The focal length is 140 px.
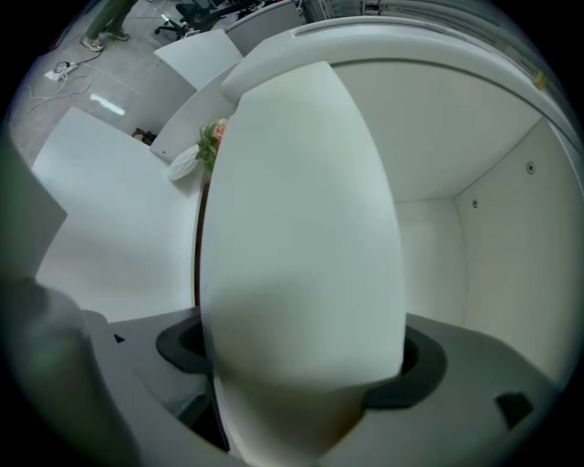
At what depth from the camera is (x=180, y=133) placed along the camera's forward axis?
321 mm

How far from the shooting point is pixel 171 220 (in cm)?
45.9

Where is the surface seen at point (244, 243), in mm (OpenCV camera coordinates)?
(-22, 5, 62)

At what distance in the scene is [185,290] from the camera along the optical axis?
46.6 cm

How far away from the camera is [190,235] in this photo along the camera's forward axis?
504 millimetres

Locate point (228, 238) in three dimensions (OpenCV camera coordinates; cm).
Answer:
(-3.1, 0.3, 6.4)

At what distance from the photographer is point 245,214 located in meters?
0.065

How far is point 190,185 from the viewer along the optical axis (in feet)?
1.761

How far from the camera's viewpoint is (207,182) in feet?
1.720

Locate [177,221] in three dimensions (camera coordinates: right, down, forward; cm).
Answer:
(-48.8, -5.0, 48.6)

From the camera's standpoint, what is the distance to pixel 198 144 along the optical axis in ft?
1.040

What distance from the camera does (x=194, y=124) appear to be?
0.308 m
